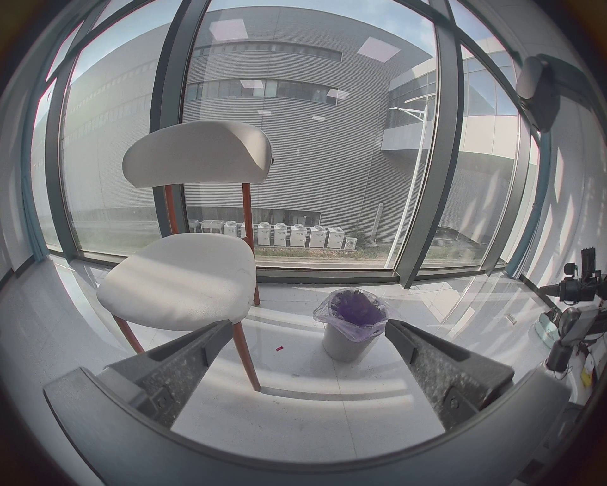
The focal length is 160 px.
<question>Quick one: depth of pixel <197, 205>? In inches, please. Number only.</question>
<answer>30.7</answer>
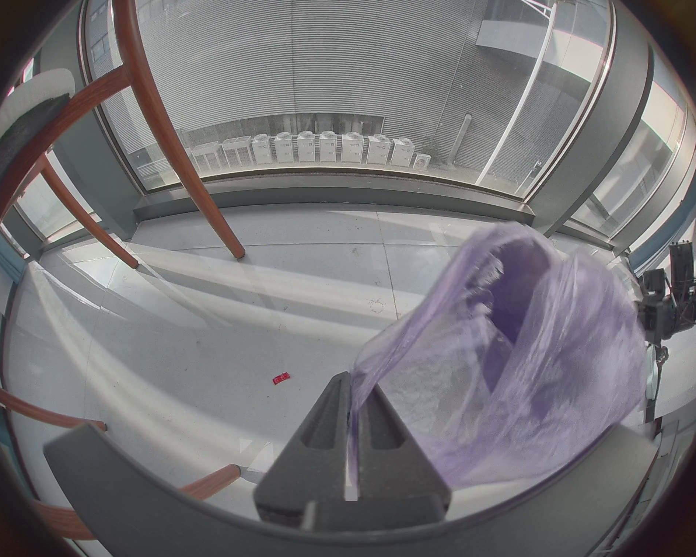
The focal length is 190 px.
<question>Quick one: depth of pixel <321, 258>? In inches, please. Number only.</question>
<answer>15.9</answer>
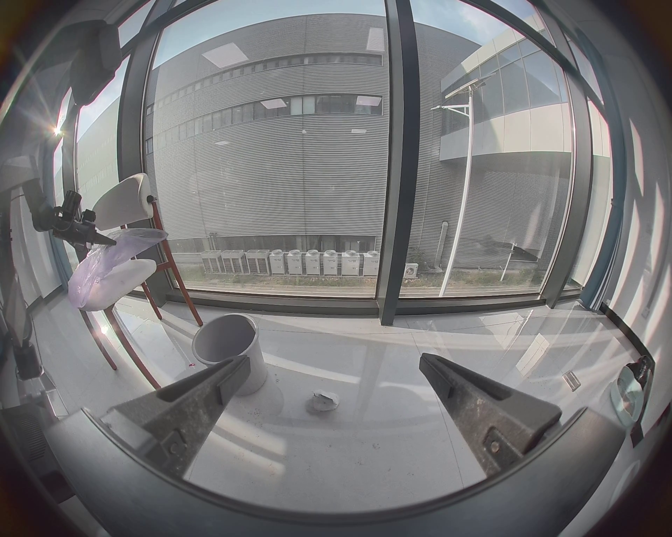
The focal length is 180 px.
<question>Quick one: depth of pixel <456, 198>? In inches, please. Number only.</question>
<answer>29.5</answer>
